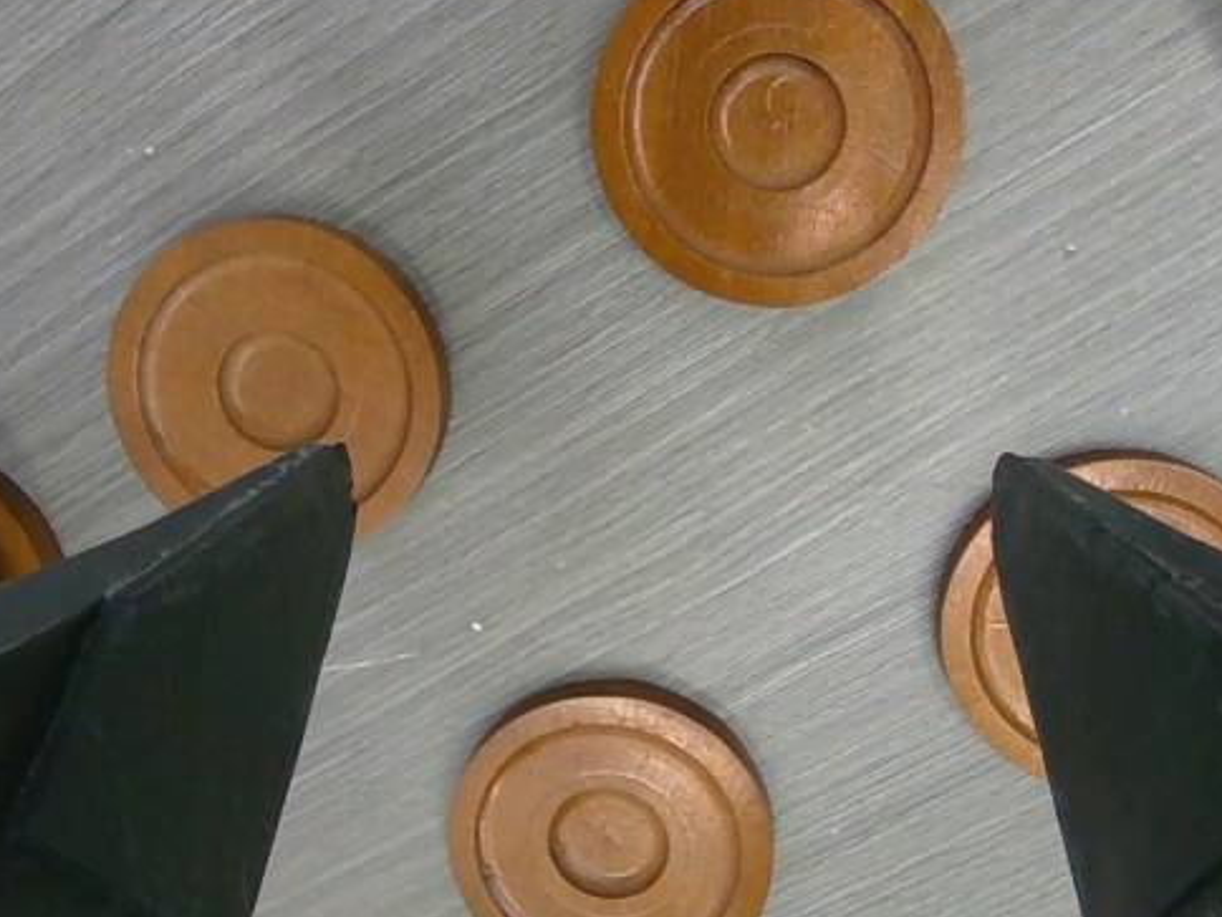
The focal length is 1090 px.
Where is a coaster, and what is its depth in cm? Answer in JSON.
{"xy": [778, 114], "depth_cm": 32.4}
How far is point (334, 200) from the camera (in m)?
0.34
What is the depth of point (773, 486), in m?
0.35
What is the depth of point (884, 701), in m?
0.36
